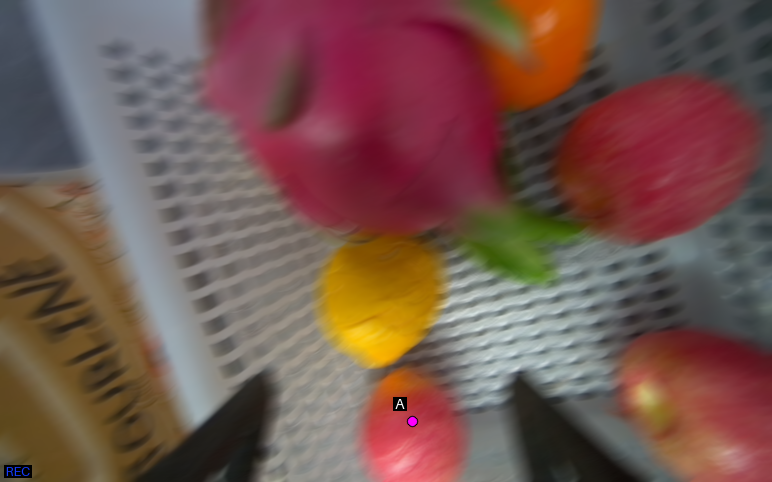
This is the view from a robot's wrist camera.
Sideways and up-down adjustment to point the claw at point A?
Go 0.013m to the right and 0.059m down.
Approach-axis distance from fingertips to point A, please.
About 0.023m, forward only.
